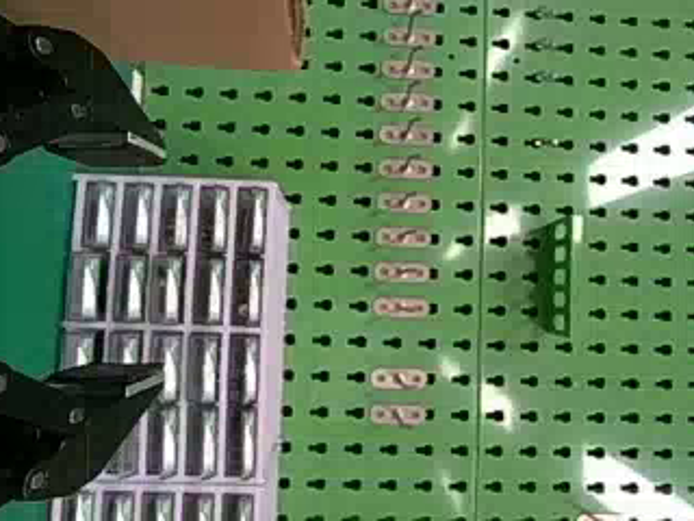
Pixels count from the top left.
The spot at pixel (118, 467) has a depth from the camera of 55.5 centimetres.
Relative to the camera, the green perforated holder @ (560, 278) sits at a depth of 68.7 centimetres.
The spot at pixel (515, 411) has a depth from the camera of 73.2 centimetres.
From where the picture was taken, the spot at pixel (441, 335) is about 74.2 centimetres away.
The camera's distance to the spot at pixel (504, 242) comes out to 76.4 centimetres.
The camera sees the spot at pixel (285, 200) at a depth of 70.0 centimetres.
